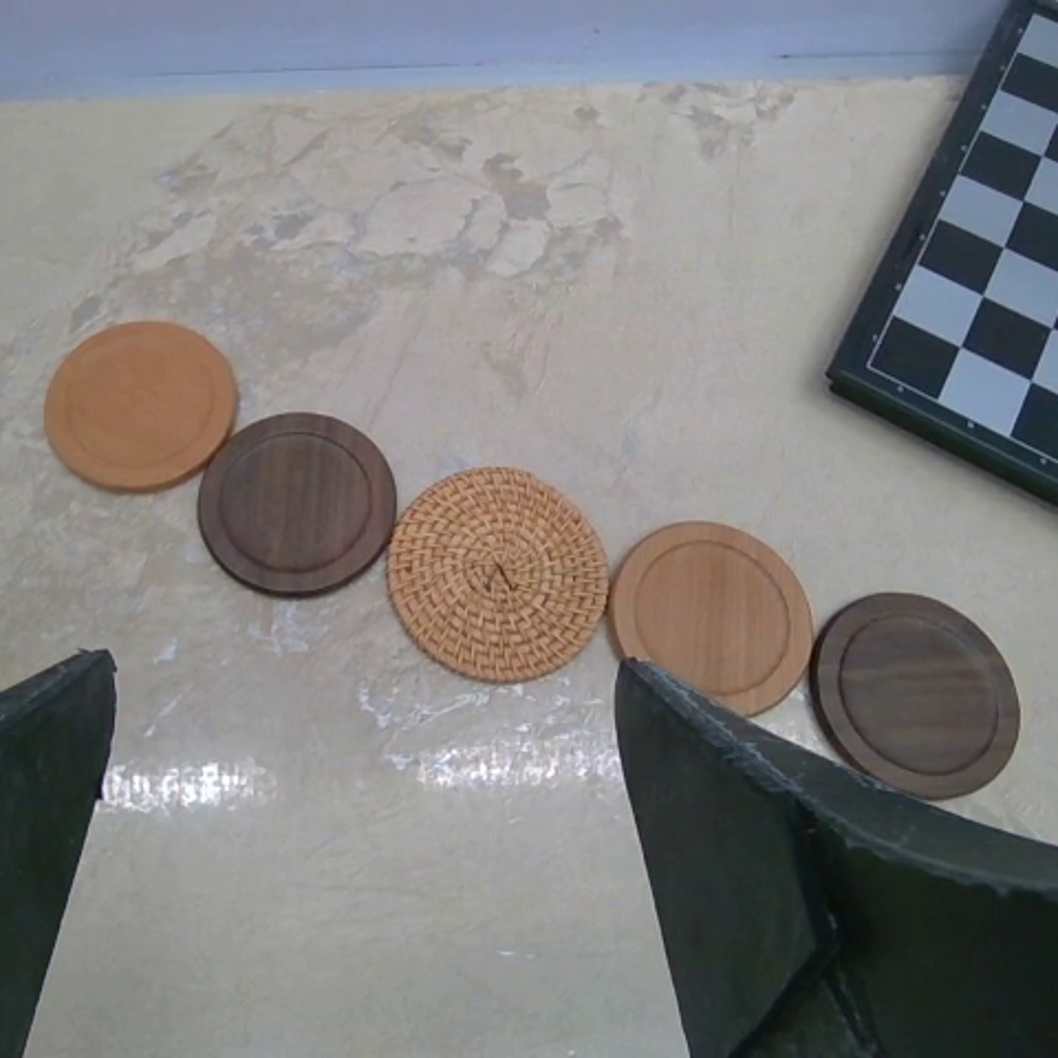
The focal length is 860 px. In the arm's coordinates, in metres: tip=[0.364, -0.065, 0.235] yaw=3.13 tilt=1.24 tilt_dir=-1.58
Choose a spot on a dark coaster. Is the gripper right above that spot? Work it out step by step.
Dark coaster: at (913, 684)
Where the gripper would land: (379, 805)
Offset right in the image ~ 0.230 m
Offset up in the image ~ 0.050 m
Image right, in the arm's axes = (cos(yaw), sin(yaw)) = (cos(3.13), sin(3.13)) = (-1.000, 0.012)
Image up, in the arm's axes = (-sin(yaw), cos(yaw)) = (-0.012, -1.000)
Move = offset right * image right + offset up * image up = 0.230 * (-1.000, 0.012) + 0.050 * (-0.012, -1.000) = (-0.231, -0.047) m
Target = tip + move = (0.364, -0.065) + (-0.231, -0.047) = (0.133, -0.112) m
Length of the move = sqrt((-0.231)**2 + (-0.047)**2) = 0.236 m
Lined up (within 0.02 m)? 0.236 >= 0.02, so no
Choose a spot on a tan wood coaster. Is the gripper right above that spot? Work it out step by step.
Tan wood coaster: at (139, 406)
Where the gripper would land: (379, 805)
Offset right in the image ~ -0.115 m
Offset up in the image ~ 0.178 m
Image right, in the arm's axes = (cos(yaw), sin(yaw)) = (cos(3.13), sin(3.13)) = (-1.000, 0.012)
Image up, in the arm's axes = (-sin(yaw), cos(yaw)) = (-0.012, -1.000)
Move = offset right * image right + offset up * image up = -0.115 * (-1.000, 0.012) + 0.178 * (-0.012, -1.000) = (0.113, -0.179) m
Target = tip + move = (0.364, -0.065) + (0.113, -0.179) = (0.477, -0.244) m
Length of the move = sqrt(0.113**2 + (-0.179)**2) = 0.212 m
Lined up (within 0.02 m)? 0.212 >= 0.02, so no
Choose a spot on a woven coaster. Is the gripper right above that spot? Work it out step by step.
Woven coaster: at (497, 567)
Where the gripper would land: (379, 805)
Offset right in the image ~ 0.051 m
Offset up in the image ~ 0.101 m
Image right, in the arm's axes = (cos(yaw), sin(yaw)) = (cos(3.13), sin(3.13)) = (-1.000, 0.012)
Image up, in the arm's axes = (-sin(yaw), cos(yaw)) = (-0.012, -1.000)
Move = offset right * image right + offset up * image up = 0.051 * (-1.000, 0.012) + 0.101 * (-0.012, -1.000) = (-0.052, -0.100) m
Target = tip + move = (0.364, -0.065) + (-0.052, -0.100) = (0.312, -0.165) m
Length of the move = sqrt((-0.052)**2 + (-0.100)**2) = 0.113 m
Lined up (within 0.02 m)? 0.113 >= 0.02, so no
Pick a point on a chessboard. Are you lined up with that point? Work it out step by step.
Chessboard: at (973, 347)
Where the gripper would land: (379, 805)
Offset right in the image ~ 0.287 m
Offset up in the image ~ 0.210 m
Image right, in the arm's axes = (cos(yaw), sin(yaw)) = (cos(3.13), sin(3.13)) = (-1.000, 0.012)
Image up, in the arm's axes = (-sin(yaw), cos(yaw)) = (-0.012, -1.000)
Move = offset right * image right + offset up * image up = 0.287 * (-1.000, 0.012) + 0.210 * (-0.012, -1.000) = (-0.290, -0.207) m
Target = tip + move = (0.364, -0.065) + (-0.290, -0.207) = (0.074, -0.272) m
Length of the move = sqrt((-0.290)**2 + (-0.207)**2) = 0.356 m
Lined up (within 0.02 m)? 0.356 >= 0.02, so no
